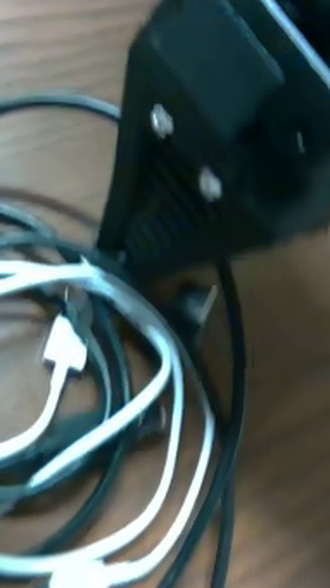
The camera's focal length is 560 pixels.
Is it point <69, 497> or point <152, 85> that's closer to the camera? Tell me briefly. Going with point <152, 85>.
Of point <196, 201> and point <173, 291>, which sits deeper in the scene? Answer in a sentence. Point <173, 291> lies farther out.
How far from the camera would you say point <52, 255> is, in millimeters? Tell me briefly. Roughly 196 mm.
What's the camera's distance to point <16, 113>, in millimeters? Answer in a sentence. The camera is 212 mm from point <16, 113>.
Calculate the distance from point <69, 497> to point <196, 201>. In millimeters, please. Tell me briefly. 101 mm or so.
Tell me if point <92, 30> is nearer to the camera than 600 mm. Yes.
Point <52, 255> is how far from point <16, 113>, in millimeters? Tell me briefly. Approximately 57 mm.
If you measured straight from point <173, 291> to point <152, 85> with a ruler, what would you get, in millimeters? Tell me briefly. About 94 mm.
